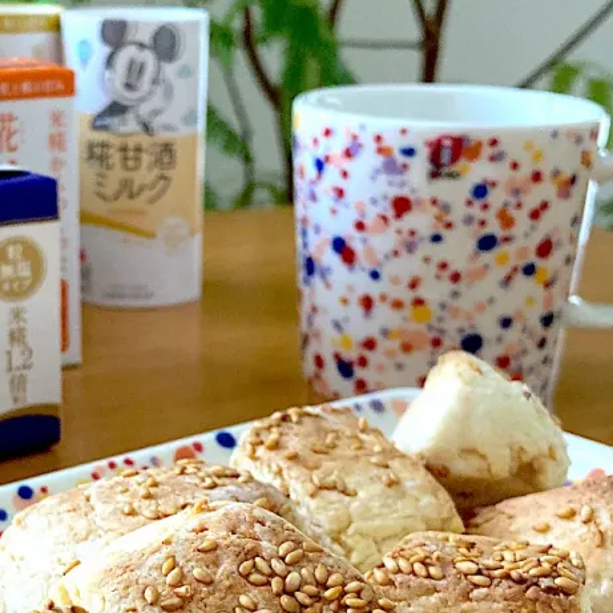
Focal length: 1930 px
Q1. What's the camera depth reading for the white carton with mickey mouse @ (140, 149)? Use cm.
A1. The white carton with mickey mouse @ (140, 149) sits about 60 centimeters away.

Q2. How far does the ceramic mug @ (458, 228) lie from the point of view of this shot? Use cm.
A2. Estimated at 50 centimeters.

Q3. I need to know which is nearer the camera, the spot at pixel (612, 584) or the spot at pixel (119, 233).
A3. The spot at pixel (612, 584) is closest.

